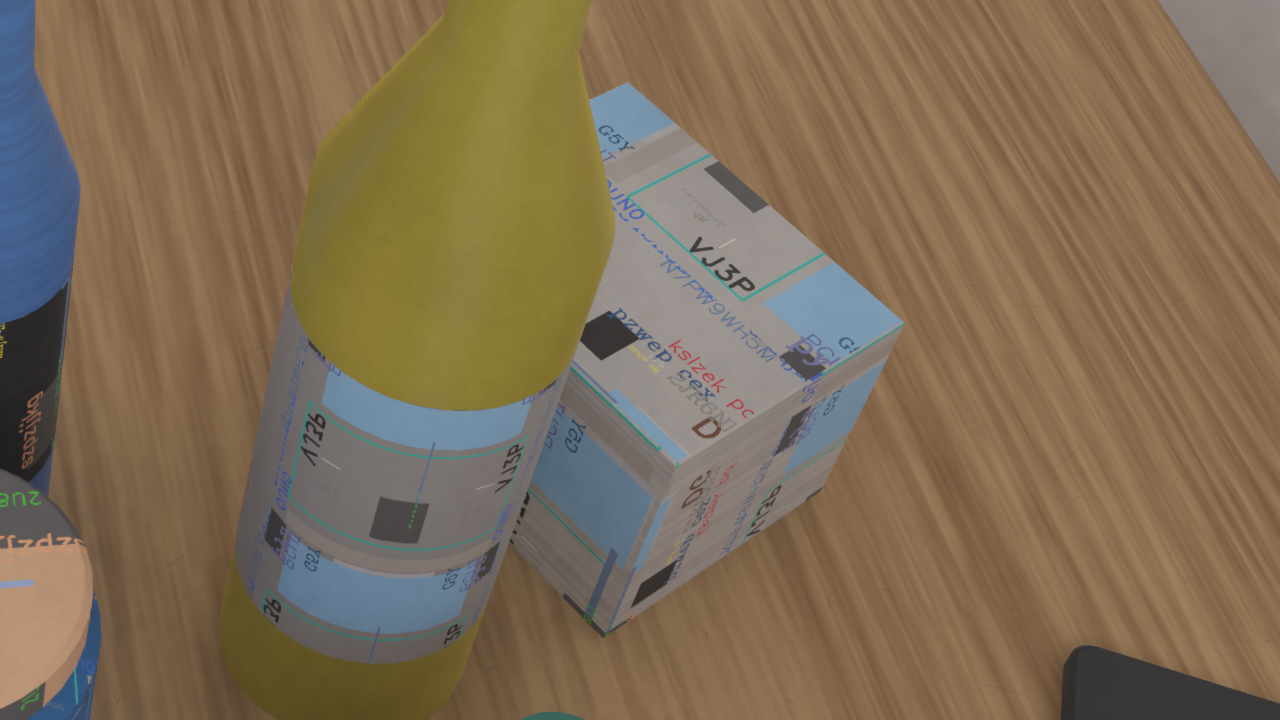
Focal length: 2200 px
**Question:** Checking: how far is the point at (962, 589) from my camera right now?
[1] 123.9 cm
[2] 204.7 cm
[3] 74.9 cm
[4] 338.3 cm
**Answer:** [3]

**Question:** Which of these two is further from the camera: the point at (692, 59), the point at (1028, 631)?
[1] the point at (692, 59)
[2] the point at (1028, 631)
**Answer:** [1]

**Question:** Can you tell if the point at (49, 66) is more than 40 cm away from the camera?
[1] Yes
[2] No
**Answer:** [1]

